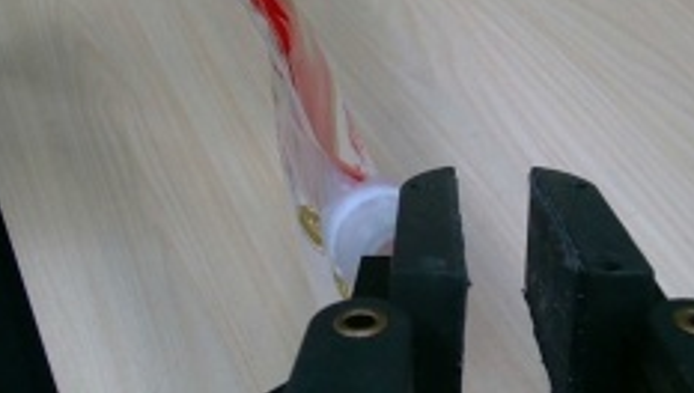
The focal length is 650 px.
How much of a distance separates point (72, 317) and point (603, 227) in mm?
304

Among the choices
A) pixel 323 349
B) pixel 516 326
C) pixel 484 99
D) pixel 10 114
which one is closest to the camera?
pixel 323 349

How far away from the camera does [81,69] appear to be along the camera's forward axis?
40.8cm

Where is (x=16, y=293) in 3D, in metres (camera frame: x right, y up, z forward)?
(-0.199, -0.059, 0.425)

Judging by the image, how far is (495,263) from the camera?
12.54 inches

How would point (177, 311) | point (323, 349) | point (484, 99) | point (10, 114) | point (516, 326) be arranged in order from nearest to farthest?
point (323, 349) < point (516, 326) < point (177, 311) < point (484, 99) < point (10, 114)

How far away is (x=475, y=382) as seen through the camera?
293 mm

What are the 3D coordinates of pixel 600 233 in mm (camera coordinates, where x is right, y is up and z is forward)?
(33, -5, 81)

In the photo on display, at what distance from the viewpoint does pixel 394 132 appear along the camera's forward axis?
0.36 m

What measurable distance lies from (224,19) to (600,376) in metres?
0.38

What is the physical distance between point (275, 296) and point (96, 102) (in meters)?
0.17

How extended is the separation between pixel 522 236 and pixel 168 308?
0.583 feet

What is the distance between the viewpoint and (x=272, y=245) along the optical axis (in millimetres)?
337

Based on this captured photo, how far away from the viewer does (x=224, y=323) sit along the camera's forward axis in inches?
12.65

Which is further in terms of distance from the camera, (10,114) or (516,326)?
(10,114)

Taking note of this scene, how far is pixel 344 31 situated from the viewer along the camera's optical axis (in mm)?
402

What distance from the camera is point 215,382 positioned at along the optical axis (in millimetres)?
308

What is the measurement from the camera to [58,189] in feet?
1.21

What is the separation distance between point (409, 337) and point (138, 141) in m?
0.33

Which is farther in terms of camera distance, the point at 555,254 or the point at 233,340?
the point at 233,340

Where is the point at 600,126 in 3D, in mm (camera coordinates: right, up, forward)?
(143, 39, 349)

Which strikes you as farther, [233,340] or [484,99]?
[484,99]
